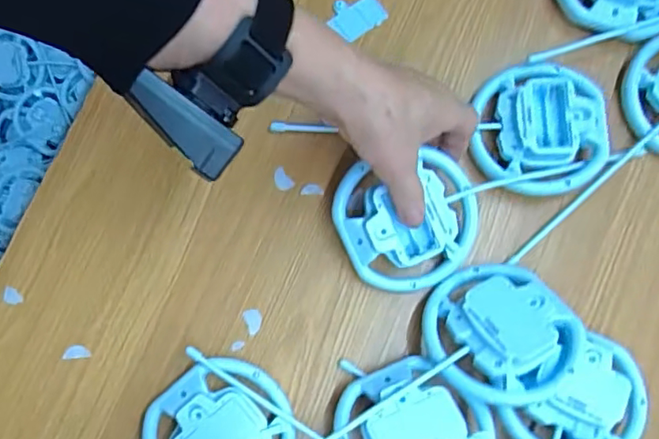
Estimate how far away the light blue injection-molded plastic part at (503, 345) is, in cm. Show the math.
Endpoints: (441, 283), (557, 387)
True span ≈ 10.7 cm
Apparent span = √((557 - 441)² + (387 - 283)²) = 156 px
Focal length ≈ 560 px
Distance = focal length · true span / apparent span = 560 · 10.7 / 156 = 38.4 cm
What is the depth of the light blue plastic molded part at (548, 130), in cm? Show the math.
Endpoints: (469, 142), (610, 142)
True span ≈ 10.7 cm
Apparent span = 610 - 469 = 141 px
Distance = focal length · true span / apparent span = 560 · 10.7 / 141 = 42.5 cm
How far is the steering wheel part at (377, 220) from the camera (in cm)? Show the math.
Endpoints: (331, 218), (479, 218)
True span ≈ 10.7 cm
Apparent span = 479 - 331 = 148 px
Distance = focal length · true span / apparent span = 560 · 10.7 / 148 = 40.5 cm
